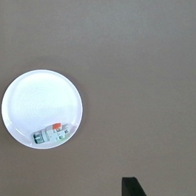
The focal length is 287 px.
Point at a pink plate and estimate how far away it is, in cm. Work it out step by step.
Location: (36, 101)
Endpoints: (1, 109), (82, 109)
Size in the image = 82 - 1 = 81 px
Physical size: about 18.5 cm
Distance = focal length * physical size / size in the image = 287 * 18.5 / 81 = 65.5 cm
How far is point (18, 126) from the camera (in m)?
0.672
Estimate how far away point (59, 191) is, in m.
0.695
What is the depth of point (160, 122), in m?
0.673
